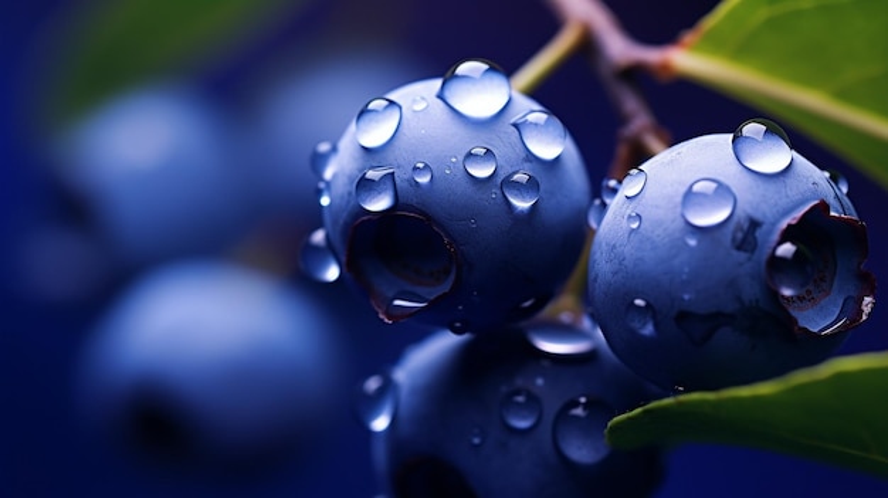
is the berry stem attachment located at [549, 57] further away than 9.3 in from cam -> No.
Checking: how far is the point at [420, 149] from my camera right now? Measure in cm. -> 9.6 cm.
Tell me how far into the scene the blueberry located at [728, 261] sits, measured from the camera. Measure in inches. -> 3.6 in.
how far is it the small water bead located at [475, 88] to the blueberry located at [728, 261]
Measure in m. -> 0.017 m.
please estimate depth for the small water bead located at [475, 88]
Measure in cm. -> 9.8 cm.
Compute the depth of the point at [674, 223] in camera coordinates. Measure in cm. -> 9.2 cm.
